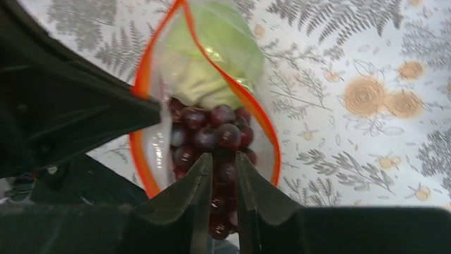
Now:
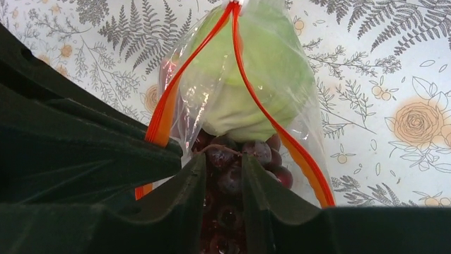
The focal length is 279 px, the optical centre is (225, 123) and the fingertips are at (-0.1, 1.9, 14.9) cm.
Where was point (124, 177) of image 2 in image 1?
[117, 123]
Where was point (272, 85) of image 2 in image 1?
[227, 57]
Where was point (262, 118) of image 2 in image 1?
[223, 84]
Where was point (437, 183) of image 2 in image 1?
[387, 145]
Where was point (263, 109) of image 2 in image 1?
[221, 73]
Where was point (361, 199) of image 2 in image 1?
[328, 168]
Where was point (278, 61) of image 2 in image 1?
[231, 39]
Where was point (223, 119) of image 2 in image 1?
[193, 88]
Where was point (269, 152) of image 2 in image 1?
[232, 112]
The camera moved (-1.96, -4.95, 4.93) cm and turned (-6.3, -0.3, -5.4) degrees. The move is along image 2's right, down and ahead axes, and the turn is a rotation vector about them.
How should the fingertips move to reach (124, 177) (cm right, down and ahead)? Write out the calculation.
Match in image 1: (117, 123)
Lens distortion: small
With the camera's turn undone = (117, 123) rotated by (6.3, 0.3, 5.4) degrees = (120, 82)
Disparity in y = 82 - 177 = -95 px
Pixels from centre = 82 - 123 = -41 px
Depth = (focal length * move down - pixels from centre * move ahead) / disparity = (279 * (-4.95) - (-41) * 4.93) / (-95) = (-1381.05 - (-202.13)) / (-95) = -1178.92 / (-95) = 12.4 cm
Right of the camera = (x - centre x) * depth / focal length = (124 - 225) * 12.4 / 279 = -4.5 cm
Down from the camera = (y - centre y) * depth / focal length = (177 - 123) * 12.4 / 279 = 2.4 cm
From the fingertips = (right, down, depth) - fingertips = (-4.5, 2.4, 12.4) - (-0.1, 1.9, 14.9) = (-4.4, 0.5, -2.5) cm
Between the fingers? maybe
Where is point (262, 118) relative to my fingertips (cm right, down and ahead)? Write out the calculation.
Match in image 1: (223, 84)
Lens distortion: small
With the camera's turn undone = (223, 84) rotated by (6.3, 0.3, 5.4) degrees = (230, 52)
Disparity in y = 52 - 118 = -66 px
Pixels from centre = 52 - 123 = -71 px
Depth = (focal length * move down - pixels from centre * move ahead) / disparity = (279 * (-4.95) - (-71) * 4.93) / (-66) = (-1381.05 - (-350.03)) / (-66) = -1031.02 / (-66) = 15.6 cm
Right of the camera = (x - centre x) * depth / focal length = (262 - 225) * 15.6 / 279 = 2.1 cm
Down from the camera = (y - centre y) * depth / focal length = (118 - 123) * 15.6 / 279 = -0.3 cm
From the fingertips = (right, down, depth) - fingertips = (2.1, -0.3, 15.6) - (-0.1, 1.9, 14.9) = (2.2, -2.2, 0.7) cm
Between the fingers? no
